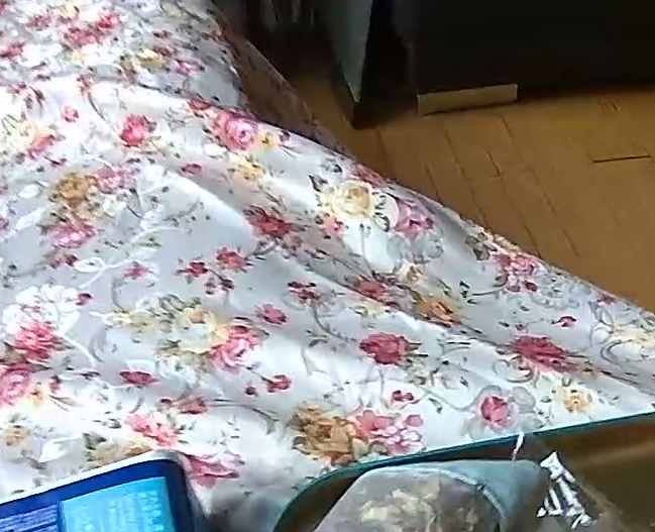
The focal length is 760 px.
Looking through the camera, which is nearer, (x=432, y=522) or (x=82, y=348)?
(x=432, y=522)

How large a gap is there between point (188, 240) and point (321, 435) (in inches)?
5.57

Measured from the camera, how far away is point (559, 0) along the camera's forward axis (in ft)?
3.10

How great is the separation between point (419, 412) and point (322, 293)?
0.09 meters

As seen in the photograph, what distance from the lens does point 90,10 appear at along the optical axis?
0.61 m

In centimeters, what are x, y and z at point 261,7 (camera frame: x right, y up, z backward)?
(-11.0, 41.3, -115.1)

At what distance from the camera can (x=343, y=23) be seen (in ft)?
3.56

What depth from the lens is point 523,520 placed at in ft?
0.76

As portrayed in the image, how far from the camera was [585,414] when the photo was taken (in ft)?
1.01

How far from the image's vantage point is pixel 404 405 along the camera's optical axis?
12.53 inches

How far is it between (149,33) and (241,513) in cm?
41.7

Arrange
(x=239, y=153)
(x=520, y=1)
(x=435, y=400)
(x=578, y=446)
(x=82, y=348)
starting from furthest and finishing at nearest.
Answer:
1. (x=520, y=1)
2. (x=239, y=153)
3. (x=82, y=348)
4. (x=435, y=400)
5. (x=578, y=446)

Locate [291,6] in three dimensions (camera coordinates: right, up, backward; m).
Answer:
(-0.066, 0.423, -1.177)

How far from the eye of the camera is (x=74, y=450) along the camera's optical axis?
310 mm

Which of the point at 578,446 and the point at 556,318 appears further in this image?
the point at 556,318

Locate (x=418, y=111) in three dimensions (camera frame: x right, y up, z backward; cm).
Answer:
(13.0, 23.2, -110.3)

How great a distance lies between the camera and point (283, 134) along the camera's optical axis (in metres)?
0.43

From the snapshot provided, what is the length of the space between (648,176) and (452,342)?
0.76m

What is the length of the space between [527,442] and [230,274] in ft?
0.58

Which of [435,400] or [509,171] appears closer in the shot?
[435,400]

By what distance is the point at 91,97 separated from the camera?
475 mm

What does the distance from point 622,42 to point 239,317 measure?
0.89 metres

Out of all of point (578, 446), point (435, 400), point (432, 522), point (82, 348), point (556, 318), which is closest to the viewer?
point (432, 522)
